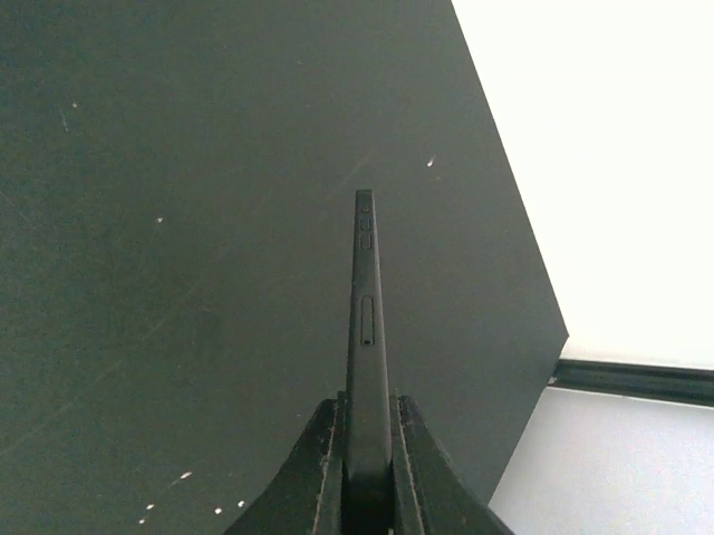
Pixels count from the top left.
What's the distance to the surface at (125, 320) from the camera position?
Depth: 22cm.

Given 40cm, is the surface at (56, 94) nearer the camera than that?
Yes.

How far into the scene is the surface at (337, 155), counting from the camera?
Looks like 32cm.

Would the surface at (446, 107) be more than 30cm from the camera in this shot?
Yes.

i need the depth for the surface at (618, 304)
Somewhere near 51cm.

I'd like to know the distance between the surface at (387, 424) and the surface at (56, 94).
Just about 22cm.

